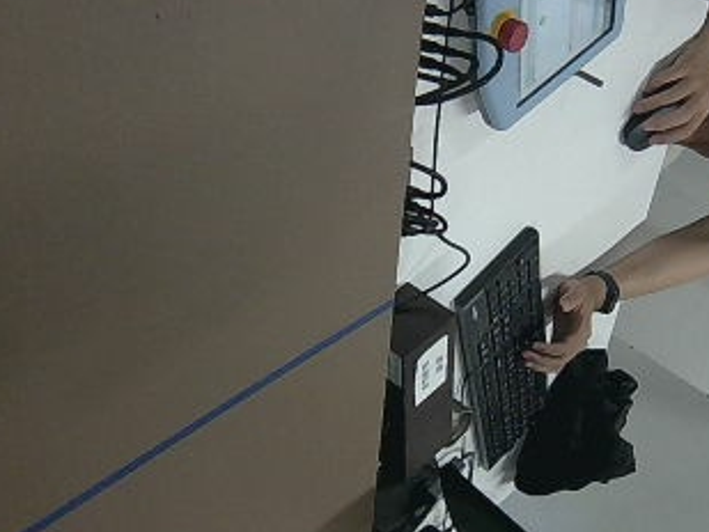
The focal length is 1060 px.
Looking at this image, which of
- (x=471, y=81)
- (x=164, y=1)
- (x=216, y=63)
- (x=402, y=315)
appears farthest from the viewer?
(x=402, y=315)

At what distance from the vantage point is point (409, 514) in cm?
130.2

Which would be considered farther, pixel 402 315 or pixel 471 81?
pixel 402 315

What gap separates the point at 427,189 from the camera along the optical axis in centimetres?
100.1

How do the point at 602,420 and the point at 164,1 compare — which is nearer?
the point at 164,1

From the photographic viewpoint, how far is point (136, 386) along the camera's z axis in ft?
2.323

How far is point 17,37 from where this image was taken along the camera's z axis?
52.1 cm

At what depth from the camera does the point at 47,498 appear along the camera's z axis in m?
0.700

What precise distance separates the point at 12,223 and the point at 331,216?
0.836 ft

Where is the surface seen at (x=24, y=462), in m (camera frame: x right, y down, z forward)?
(-0.199, 0.120, 0.669)

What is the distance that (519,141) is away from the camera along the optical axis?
1121 mm

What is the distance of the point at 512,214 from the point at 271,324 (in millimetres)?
491

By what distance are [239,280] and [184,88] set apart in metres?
0.163

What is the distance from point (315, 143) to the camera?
715 mm

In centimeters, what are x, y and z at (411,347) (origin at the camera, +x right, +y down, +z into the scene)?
(5.7, 8.1, 106.1)

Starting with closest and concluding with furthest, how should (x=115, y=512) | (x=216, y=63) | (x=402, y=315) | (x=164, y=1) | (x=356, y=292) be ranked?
(x=164, y=1), (x=216, y=63), (x=115, y=512), (x=356, y=292), (x=402, y=315)

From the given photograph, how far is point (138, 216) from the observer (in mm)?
634

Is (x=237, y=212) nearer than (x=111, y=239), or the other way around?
(x=111, y=239)

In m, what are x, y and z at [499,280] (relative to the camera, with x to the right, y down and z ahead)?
(0.168, 0.017, 1.230)

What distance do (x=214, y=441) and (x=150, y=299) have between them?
0.561ft

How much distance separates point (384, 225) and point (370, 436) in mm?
248

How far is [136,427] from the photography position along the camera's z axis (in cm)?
73.0

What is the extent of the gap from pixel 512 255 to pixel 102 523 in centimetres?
61.9
